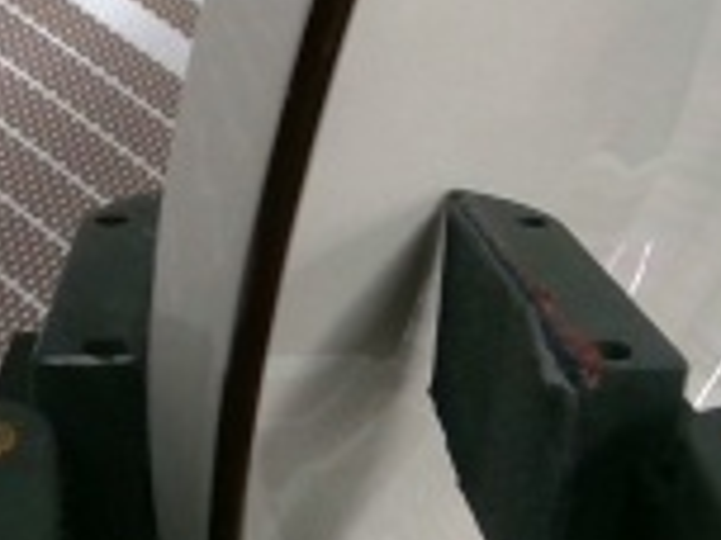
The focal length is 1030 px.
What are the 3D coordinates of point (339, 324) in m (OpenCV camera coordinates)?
(-0.002, 0.005, 0.095)

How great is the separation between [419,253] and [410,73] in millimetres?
19

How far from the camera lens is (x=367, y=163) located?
93mm

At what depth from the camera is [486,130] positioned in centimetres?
10.9

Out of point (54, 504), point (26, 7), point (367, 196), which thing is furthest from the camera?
point (26, 7)

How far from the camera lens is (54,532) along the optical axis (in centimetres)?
6.0

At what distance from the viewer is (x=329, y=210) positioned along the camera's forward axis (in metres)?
0.090

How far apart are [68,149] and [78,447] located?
12.7 centimetres

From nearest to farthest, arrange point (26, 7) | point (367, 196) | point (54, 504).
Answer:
point (54, 504)
point (367, 196)
point (26, 7)

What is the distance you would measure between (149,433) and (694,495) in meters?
0.037

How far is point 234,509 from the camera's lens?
0.068m

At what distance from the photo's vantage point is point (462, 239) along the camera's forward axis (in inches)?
3.79

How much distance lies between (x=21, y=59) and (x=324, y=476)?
0.133m

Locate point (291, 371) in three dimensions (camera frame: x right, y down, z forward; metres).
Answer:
(-0.006, 0.009, 0.091)

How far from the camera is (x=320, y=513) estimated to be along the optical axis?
10.1cm

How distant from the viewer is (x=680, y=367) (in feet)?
0.246

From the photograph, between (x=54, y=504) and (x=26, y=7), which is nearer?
(x=54, y=504)

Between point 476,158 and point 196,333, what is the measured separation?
5.1 centimetres

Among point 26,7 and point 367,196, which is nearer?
point 367,196

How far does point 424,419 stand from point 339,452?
17 mm

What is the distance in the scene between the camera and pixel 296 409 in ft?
0.306

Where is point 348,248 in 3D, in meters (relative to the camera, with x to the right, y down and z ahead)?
(-0.001, -0.002, 0.094)
